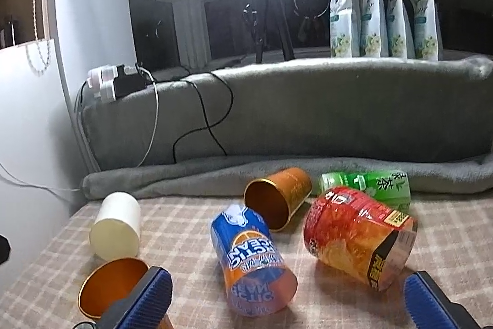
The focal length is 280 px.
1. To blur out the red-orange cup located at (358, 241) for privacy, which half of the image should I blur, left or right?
right
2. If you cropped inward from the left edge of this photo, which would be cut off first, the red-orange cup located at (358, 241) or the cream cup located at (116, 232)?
the cream cup
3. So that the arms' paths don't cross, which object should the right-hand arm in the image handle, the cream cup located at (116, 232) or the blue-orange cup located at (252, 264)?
the blue-orange cup
